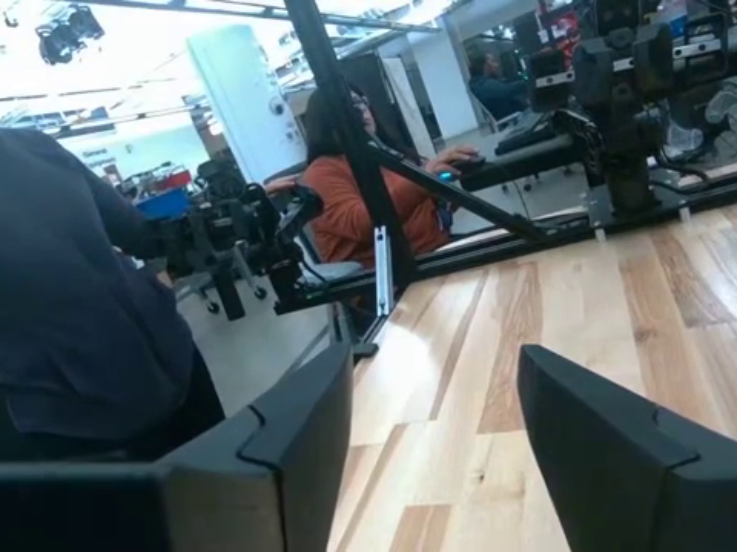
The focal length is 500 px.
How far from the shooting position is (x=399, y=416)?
474 mm

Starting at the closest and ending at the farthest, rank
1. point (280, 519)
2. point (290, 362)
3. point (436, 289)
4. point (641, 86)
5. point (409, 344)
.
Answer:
point (280, 519), point (641, 86), point (409, 344), point (436, 289), point (290, 362)

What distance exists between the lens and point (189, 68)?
4201 millimetres

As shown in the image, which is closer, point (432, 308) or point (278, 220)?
point (432, 308)

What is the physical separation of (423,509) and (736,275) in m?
0.383

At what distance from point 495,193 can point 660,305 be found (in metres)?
0.842

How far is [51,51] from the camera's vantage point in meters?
3.863

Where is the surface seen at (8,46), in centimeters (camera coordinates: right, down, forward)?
(-259.3, -165.6, 374.2)

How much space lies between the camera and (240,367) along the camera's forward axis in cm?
313.7

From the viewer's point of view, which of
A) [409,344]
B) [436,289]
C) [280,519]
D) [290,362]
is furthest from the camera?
[290,362]

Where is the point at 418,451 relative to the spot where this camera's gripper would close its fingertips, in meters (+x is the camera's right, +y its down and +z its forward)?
(0.027, 0.127, 0.308)

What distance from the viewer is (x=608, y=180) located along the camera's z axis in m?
0.677

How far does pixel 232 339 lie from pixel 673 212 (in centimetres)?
336.3

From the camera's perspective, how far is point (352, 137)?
743mm

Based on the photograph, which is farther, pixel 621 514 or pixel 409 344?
pixel 409 344

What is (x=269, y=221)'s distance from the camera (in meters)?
0.848

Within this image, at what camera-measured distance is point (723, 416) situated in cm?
32.7

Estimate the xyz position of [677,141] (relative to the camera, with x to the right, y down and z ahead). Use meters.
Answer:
(1.989, -0.864, 3.130)

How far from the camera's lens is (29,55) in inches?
149.68

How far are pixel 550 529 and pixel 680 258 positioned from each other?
387 millimetres

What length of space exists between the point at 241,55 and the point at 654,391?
4.341m

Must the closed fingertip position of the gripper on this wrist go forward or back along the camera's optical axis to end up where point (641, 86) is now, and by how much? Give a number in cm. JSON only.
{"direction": "forward", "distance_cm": 38.8}

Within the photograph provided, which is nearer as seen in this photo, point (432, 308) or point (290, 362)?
point (432, 308)

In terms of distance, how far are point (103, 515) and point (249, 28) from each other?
4.680 meters

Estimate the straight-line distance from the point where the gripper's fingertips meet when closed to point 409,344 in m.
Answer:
0.509

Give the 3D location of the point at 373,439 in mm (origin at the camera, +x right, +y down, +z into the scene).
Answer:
(5, 149, 455)

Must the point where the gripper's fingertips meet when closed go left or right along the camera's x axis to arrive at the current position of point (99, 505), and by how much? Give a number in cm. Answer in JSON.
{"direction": "left", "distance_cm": 3.5}
